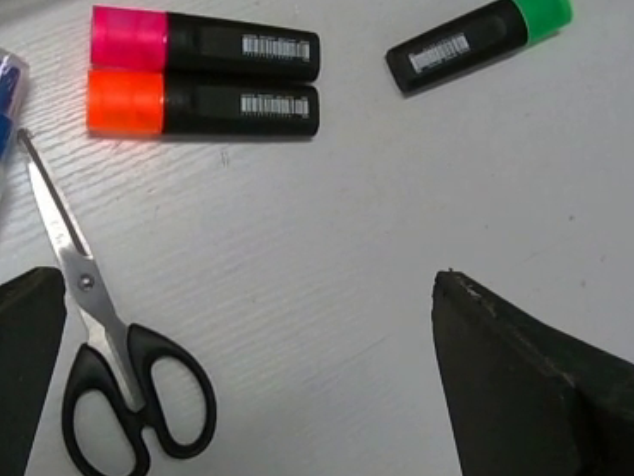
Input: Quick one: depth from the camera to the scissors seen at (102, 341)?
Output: 28.6 cm
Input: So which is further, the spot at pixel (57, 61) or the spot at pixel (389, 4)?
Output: the spot at pixel (389, 4)
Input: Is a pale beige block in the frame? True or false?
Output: false
